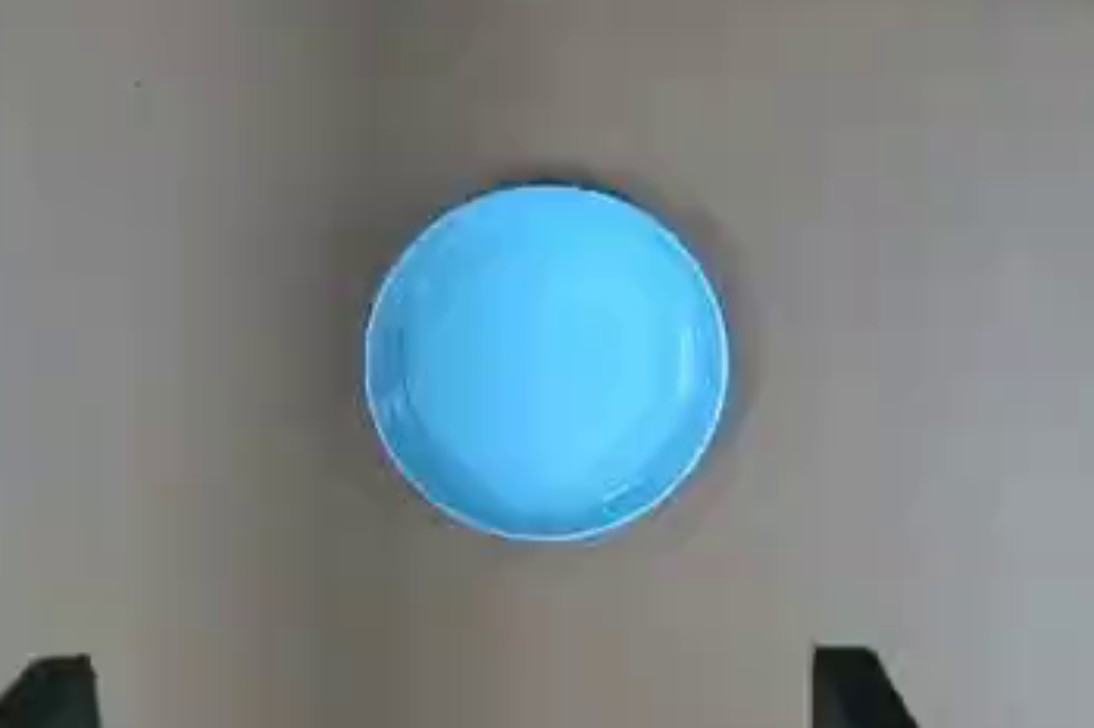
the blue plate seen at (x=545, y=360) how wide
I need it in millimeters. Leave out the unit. 200
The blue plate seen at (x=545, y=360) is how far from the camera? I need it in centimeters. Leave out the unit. 68.6
